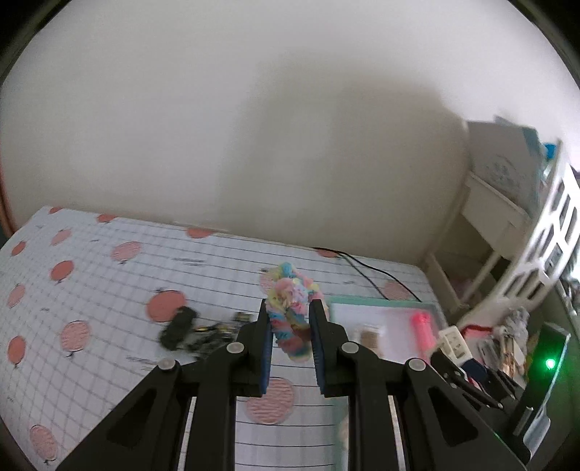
Judging by depth only, is the spot at (233, 200) nearer to the viewer than the spot at (147, 278)?
No
What's the distance from my viewpoint to the spot at (134, 180)?
~464 mm
Is it the spot at (355, 348) or the spot at (188, 311) that's farther from the camera?
The spot at (188, 311)
please estimate depth for the spot at (385, 184)
~476 mm
